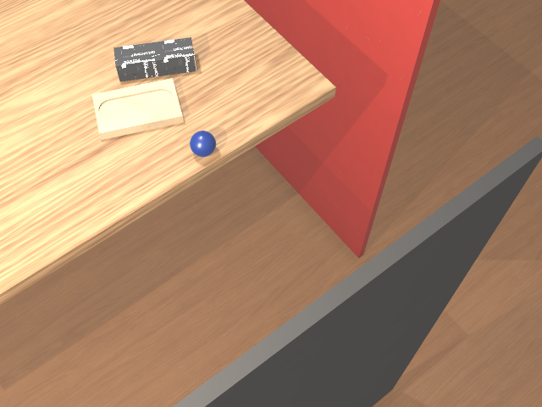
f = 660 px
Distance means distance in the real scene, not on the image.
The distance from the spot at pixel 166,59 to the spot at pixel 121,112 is 12.1 cm.
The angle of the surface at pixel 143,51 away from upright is 90 degrees.
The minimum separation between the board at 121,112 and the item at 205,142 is 4.9 cm.
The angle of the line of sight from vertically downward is 31 degrees.
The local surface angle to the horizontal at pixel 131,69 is 90 degrees.
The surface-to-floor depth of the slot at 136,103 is 0.4 cm.
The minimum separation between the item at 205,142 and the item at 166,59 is 15.3 cm.
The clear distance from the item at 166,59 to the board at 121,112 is 2.3 cm.
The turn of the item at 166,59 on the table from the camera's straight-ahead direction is 78 degrees.
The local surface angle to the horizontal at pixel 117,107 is 0 degrees.
